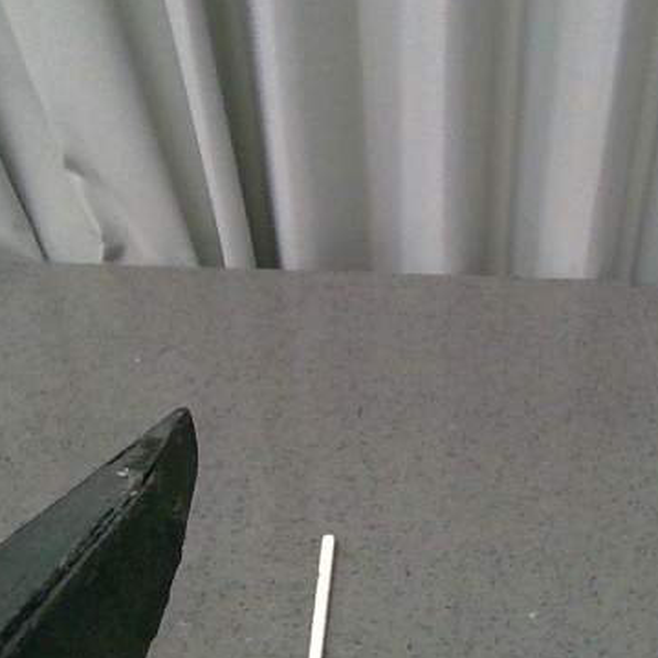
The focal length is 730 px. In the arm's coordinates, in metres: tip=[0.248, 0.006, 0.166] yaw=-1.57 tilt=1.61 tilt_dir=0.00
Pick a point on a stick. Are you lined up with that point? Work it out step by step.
Stick: pixel (330, 539)
Spot straight below the gripper: below the image
Gap right in the image: about -0.069 m
Gap up in the image: about 0.223 m
Image right, in the arm's axes = (cos(yaw), sin(yaw)) = (cos(-1.57), sin(-1.57)) = (0.001, -1.000)
Image up, in the arm's axes = (-sin(yaw), cos(yaw)) = (1.000, 0.001)
Move = gap right * image right + gap up * image up = -0.069 * (0.001, -1.000) + 0.223 * (1.000, 0.001) = (0.223, 0.069) m
Target = tip + move = (0.248, 0.006) + (0.223, 0.069) = (0.471, 0.075) m
Length of the move = sqrt(0.223^2 + 0.069^2) = 0.233 m
Lined up (within 0.02 m)? 0.233 >= 0.02, so no
